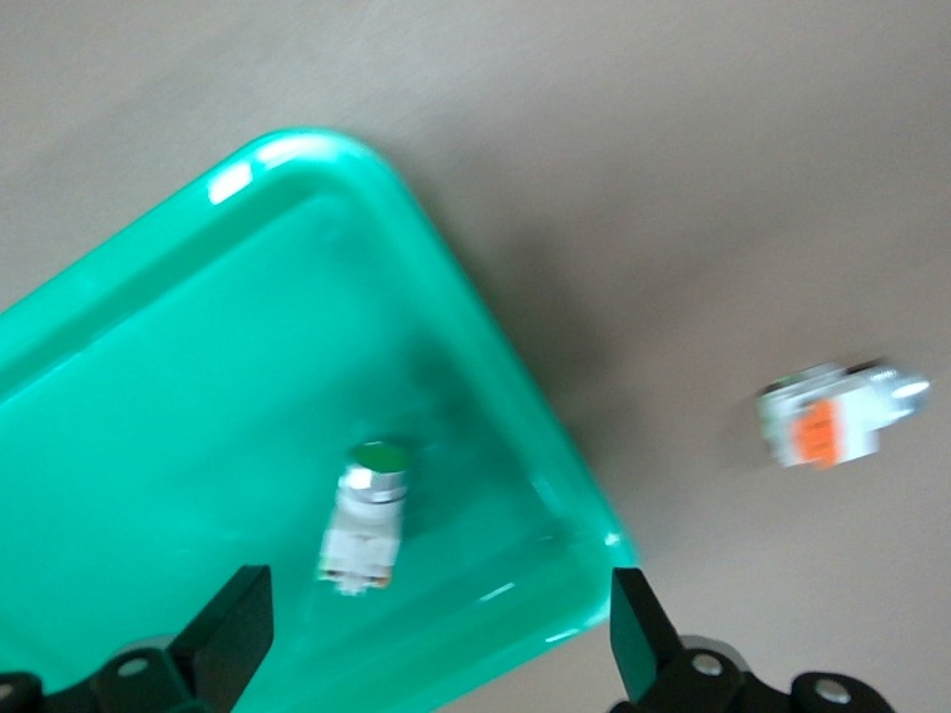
Question: Determine whether the green tray seen at (x=283, y=318) is within 3 in of the end-effector fingertips. (Y/N)
Answer: N

